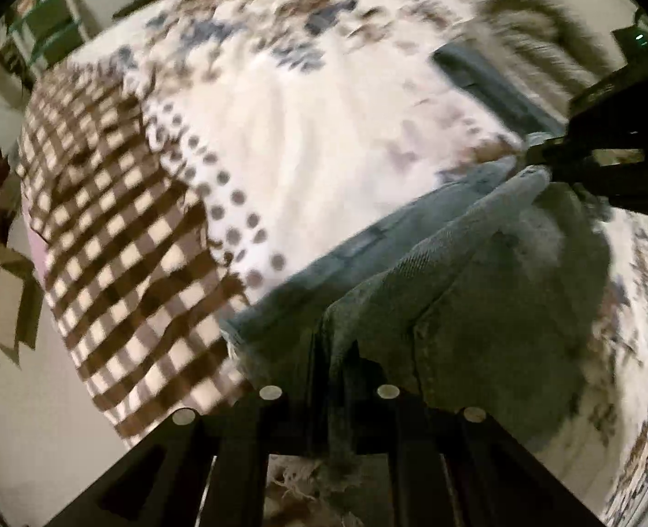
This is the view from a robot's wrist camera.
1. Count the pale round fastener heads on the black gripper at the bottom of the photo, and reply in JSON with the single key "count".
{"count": 4}
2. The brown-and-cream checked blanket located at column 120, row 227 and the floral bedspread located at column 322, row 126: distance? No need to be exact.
I get 0.20 m.
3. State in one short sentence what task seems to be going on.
A pair of jeans is being handled on a bed, perhaps to fold it.
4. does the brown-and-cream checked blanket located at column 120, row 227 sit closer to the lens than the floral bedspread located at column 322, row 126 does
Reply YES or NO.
YES
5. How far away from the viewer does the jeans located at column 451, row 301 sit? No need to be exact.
The depth is 0.16 m.
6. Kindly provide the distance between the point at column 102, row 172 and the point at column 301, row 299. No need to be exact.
~0.24 m
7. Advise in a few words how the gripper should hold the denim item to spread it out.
Pinch its edges and pull gently.
